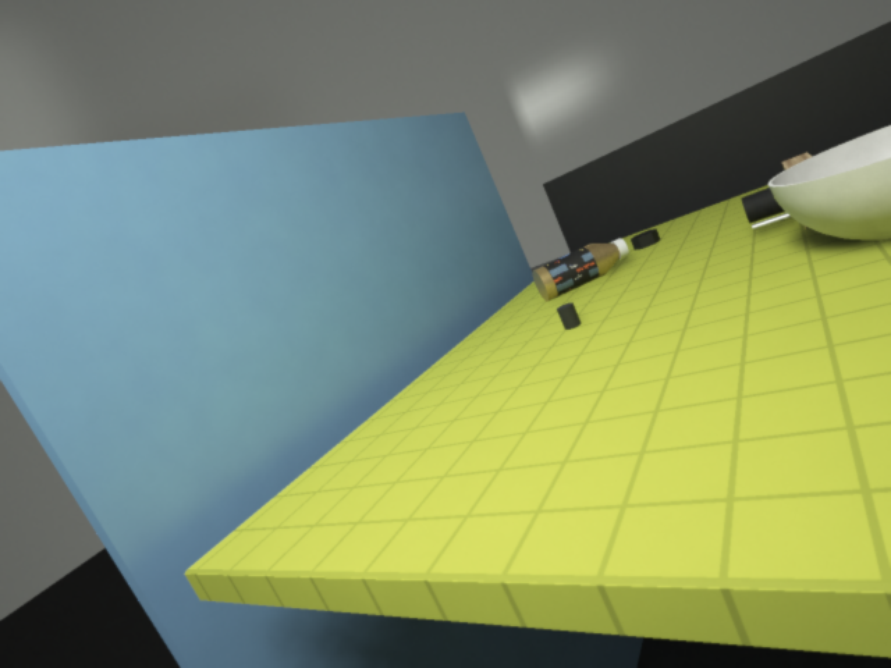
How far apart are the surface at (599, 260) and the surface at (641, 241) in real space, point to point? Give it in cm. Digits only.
13.9
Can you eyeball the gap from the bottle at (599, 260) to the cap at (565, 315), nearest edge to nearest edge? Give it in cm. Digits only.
16.9
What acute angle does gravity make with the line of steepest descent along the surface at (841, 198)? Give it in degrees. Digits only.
17
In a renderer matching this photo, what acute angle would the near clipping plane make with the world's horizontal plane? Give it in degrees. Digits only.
80
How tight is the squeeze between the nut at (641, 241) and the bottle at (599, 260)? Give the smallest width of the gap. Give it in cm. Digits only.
7.1
